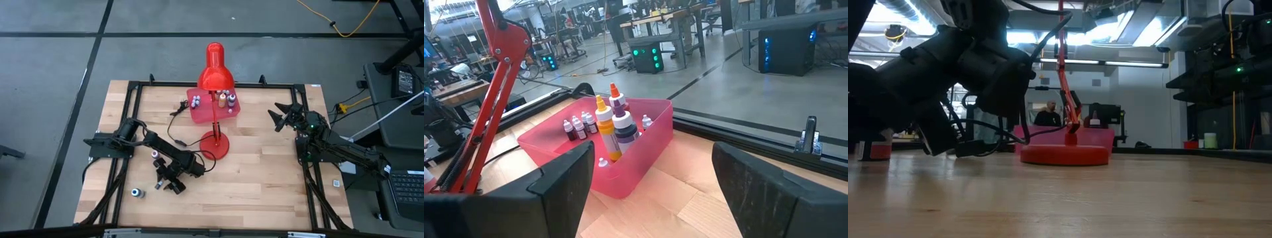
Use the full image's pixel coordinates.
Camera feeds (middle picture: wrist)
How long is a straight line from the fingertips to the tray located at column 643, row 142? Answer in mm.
approx 196 millimetres

